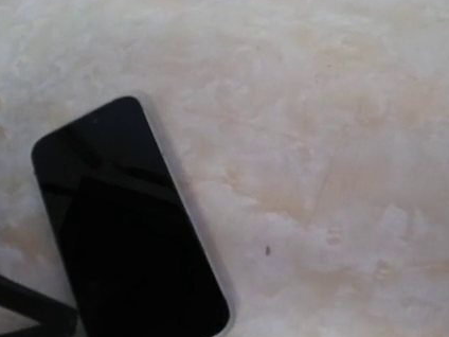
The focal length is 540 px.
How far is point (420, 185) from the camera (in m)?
0.270
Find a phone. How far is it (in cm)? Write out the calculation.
Location: (148, 294)
Opposite edges: (63, 264), (186, 211)
Span in pixels = √((186 − 63)² + (264 − 211)²) = 134 px
True span ≈ 6.9 cm
Distance = focal length × true span ÷ span in pixels = 540 × 6.9 ÷ 134 = 27.8 cm
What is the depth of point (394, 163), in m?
0.275
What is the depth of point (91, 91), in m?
0.307
